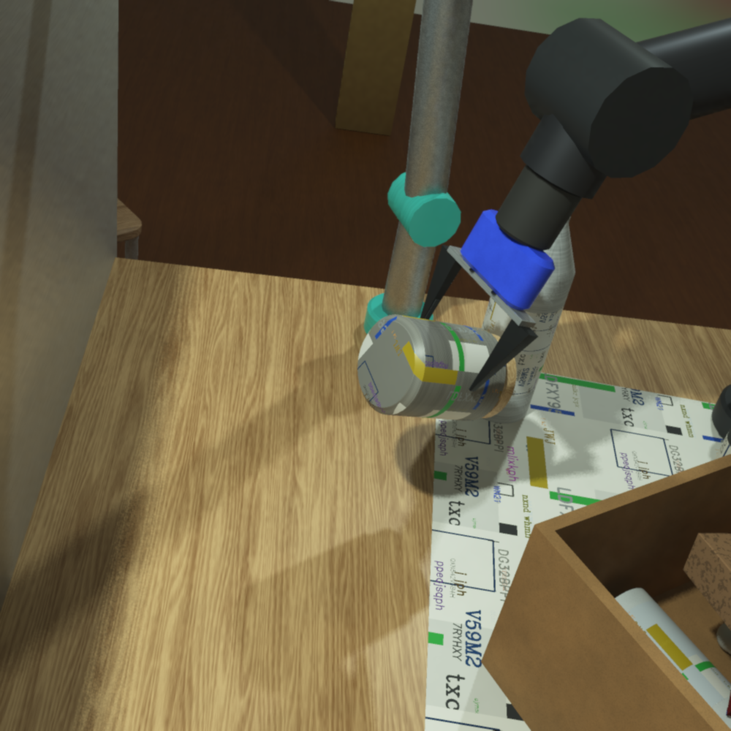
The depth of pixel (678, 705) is 62.0 centimeters.
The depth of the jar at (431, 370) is 79.4 centimeters.
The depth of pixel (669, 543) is 84.0 centimeters.
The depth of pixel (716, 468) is 79.9 centimeters.
